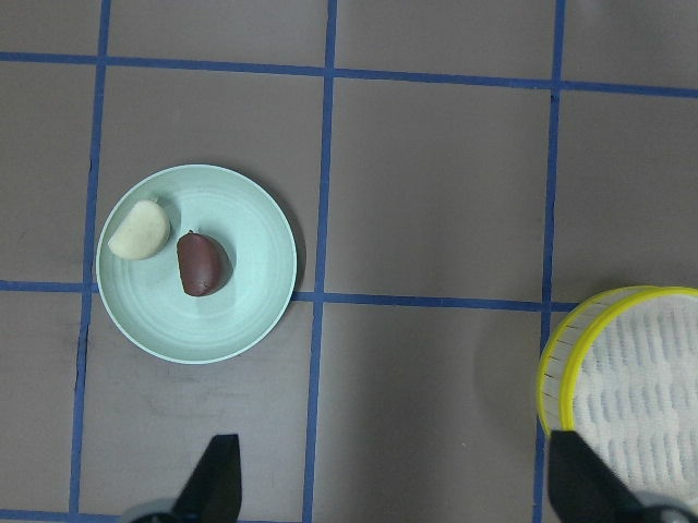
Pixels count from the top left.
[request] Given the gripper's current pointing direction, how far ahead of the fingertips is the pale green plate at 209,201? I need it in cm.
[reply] 38.4cm.
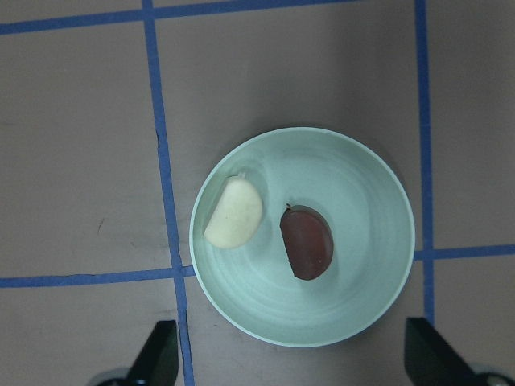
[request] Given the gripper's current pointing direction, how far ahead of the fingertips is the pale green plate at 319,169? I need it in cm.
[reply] 19.1cm.
